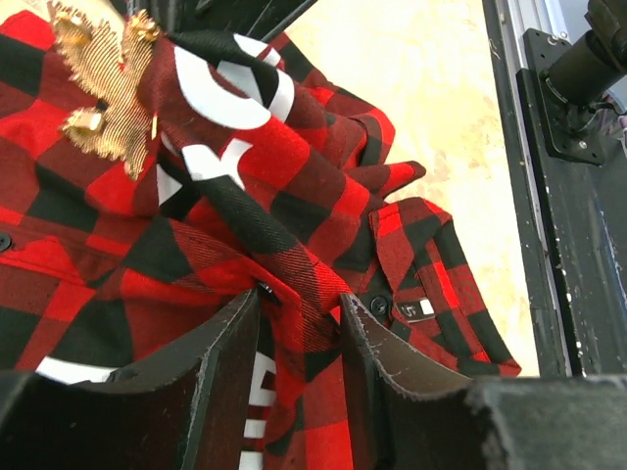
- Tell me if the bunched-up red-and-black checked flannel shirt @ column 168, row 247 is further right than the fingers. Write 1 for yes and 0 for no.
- 0
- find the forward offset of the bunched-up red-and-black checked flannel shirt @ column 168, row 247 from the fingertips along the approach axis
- Still 1.9 centimetres.
